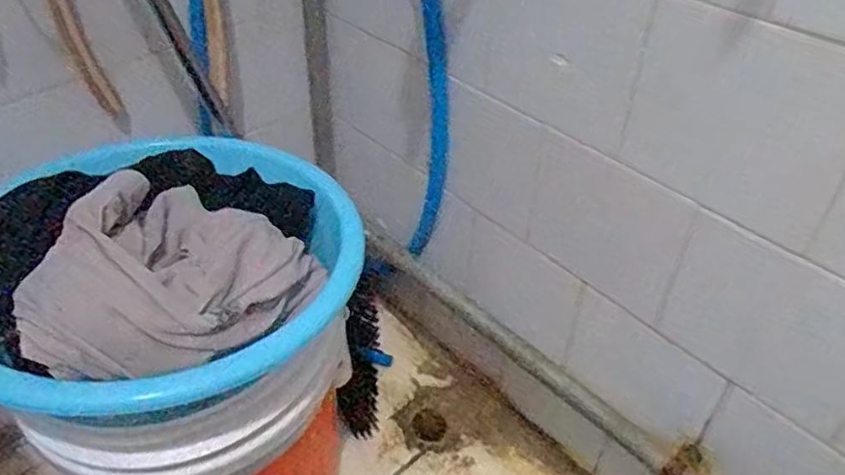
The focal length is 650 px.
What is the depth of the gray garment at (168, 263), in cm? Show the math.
Edge pixels: (22, 279), (326, 279)
Actual size ≈ 21.8 cm
Size in the image = 326 - 22 = 304 px
Distance from the camera = focal length × actual size / size in the image = 650 × 21.8 / 304 = 46.6 cm
